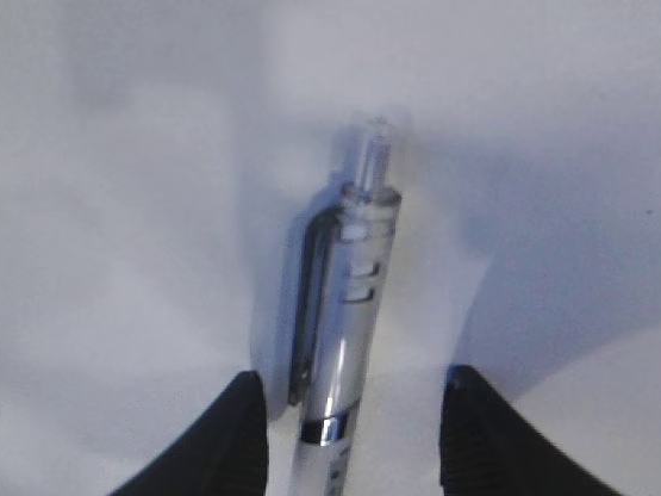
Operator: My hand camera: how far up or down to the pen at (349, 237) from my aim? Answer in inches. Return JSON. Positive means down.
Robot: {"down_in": -1.4}
